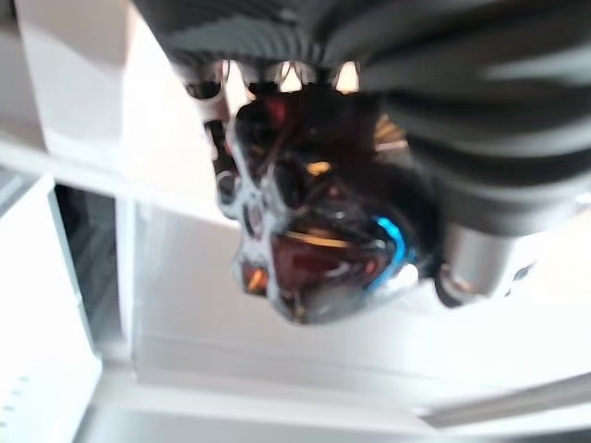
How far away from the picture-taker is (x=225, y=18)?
0.066 meters

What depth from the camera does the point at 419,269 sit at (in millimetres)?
89

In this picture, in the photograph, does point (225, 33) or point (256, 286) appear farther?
point (256, 286)

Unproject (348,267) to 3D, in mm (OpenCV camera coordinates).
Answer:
(14, 9, 84)

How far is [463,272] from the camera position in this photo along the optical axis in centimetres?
8.4

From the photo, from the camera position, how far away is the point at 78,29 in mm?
203

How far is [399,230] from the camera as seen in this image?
0.272 feet

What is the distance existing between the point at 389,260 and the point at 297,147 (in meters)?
0.042

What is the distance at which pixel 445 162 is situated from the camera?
6.5 cm

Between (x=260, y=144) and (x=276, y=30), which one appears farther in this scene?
(x=260, y=144)

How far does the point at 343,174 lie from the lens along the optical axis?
0.081 metres

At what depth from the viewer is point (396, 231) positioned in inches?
3.26

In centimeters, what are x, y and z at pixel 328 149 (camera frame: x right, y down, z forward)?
(0.8, -2.5, 8.3)

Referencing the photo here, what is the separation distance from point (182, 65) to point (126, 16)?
164 mm

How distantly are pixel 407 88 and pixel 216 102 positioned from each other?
0.088 m

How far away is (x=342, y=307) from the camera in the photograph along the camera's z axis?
0.293 ft

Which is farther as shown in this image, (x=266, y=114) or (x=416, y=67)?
(x=266, y=114)

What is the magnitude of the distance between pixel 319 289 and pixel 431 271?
1.43 inches

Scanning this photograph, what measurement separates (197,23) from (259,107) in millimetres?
26

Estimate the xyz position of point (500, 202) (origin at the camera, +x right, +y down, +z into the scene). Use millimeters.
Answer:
(43, -7, 62)

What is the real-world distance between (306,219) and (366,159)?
0.025m
